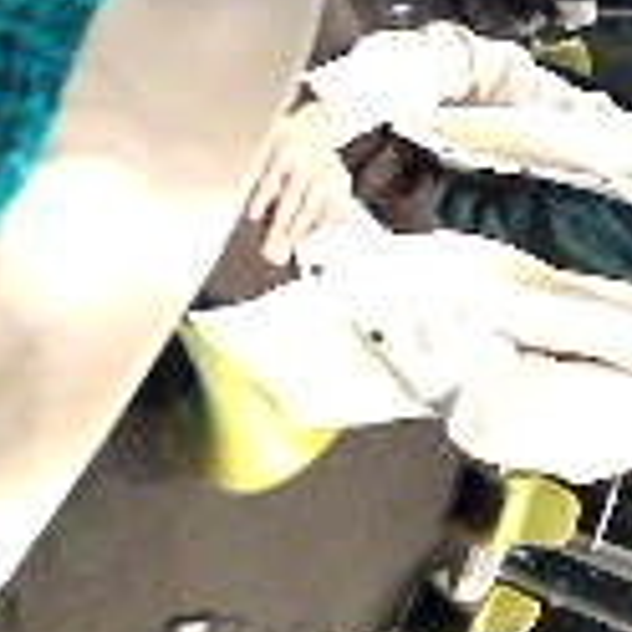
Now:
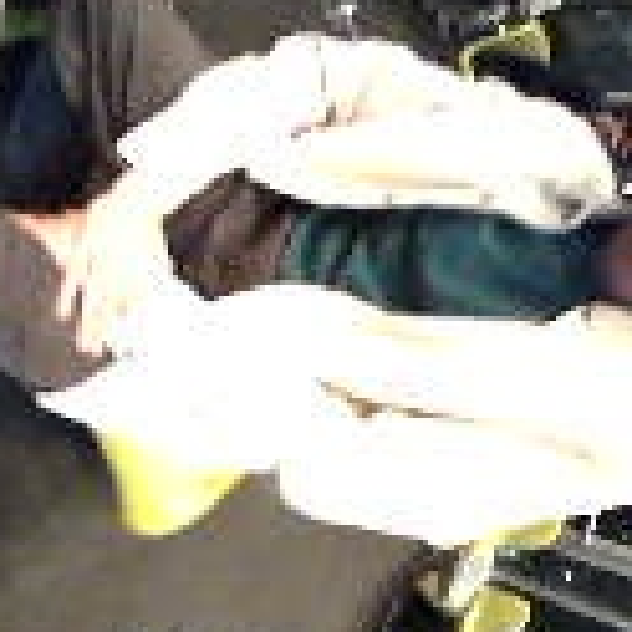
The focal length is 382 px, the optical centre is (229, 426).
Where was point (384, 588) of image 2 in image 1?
[401, 581]
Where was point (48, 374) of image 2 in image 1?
[226, 284]
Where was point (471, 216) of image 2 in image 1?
[592, 196]
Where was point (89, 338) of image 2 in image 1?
[276, 249]
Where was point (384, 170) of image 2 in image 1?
[522, 148]
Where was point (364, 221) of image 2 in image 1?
[495, 189]
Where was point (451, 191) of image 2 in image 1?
[571, 173]
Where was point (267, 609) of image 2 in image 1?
[299, 593]
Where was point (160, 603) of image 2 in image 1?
[201, 583]
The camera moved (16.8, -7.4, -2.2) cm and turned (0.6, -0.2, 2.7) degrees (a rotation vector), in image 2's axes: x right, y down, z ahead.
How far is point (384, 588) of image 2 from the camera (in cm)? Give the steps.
In image 1: (401, 581)
Lens distortion: too large to triangulate
Estimated depth: about 216.9 cm
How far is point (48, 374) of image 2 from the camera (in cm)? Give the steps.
In image 1: (226, 284)
Lens distortion: too large to triangulate
Estimated depth: about 36.0 cm
